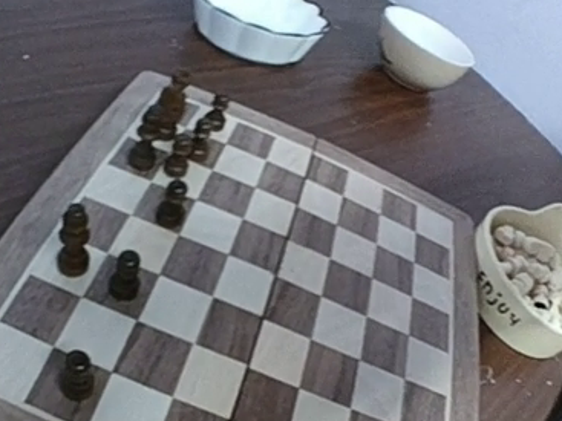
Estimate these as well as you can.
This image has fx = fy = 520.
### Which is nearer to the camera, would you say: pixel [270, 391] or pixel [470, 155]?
pixel [270, 391]

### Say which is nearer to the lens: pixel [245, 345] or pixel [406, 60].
pixel [245, 345]

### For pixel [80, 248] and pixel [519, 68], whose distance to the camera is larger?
pixel [519, 68]

